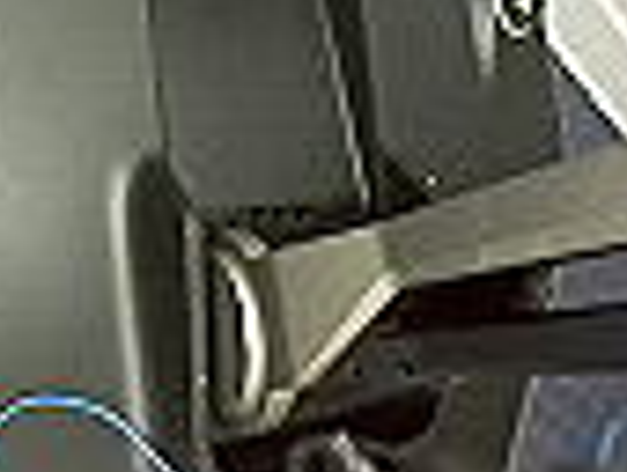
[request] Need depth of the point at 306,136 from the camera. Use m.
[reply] The camera is separated from the point at 306,136 by 0.541 metres.
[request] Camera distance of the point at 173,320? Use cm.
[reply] The point at 173,320 sits 40.8 centimetres from the camera.
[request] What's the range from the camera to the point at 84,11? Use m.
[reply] The point at 84,11 has a depth from the camera of 0.416 metres.
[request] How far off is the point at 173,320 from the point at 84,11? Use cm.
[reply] The vector from the point at 84,11 to the point at 173,320 has a length of 21.3 centimetres.
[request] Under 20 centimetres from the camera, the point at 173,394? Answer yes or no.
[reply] no
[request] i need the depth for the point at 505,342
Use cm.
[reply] The depth of the point at 505,342 is 28.3 centimetres.
